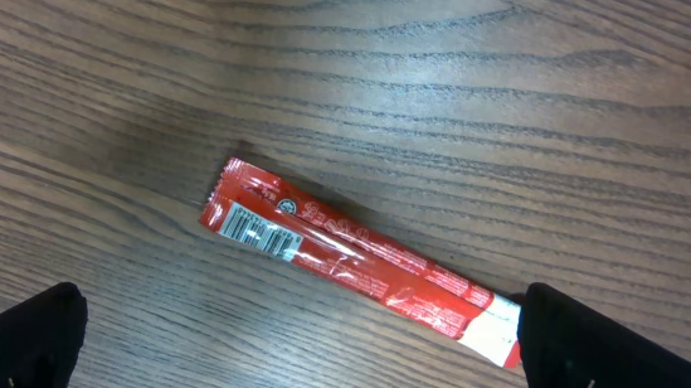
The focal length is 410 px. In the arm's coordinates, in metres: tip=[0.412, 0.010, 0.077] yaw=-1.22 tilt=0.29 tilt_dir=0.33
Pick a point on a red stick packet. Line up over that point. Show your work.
Red stick packet: pixel (242, 217)
Where the gripper would land: (292, 215)
Gap right in the picture ~ -0.021 m
Gap up in the picture ~ -0.001 m
Picture right, in the arm's axes = (cos(yaw), sin(yaw)) = (cos(-1.22), sin(-1.22)) = (0.344, -0.939)
Picture up, in the arm's axes = (-sin(yaw), cos(yaw)) = (0.939, 0.344)
Move = gap right * picture right + gap up * picture up = -0.021 * (0.344, -0.939) + (-0.001) * (0.939, 0.344) = (-0.008, 0.019) m
Target = tip + move = (0.412, 0.010) + (-0.008, 0.019) = (0.404, 0.029) m
Length of the move = sqrt((-0.008)**2 + 0.019**2) = 0.021 m
Lined up before moving (within 0.02 m)? 0.021 >= 0.02, so no
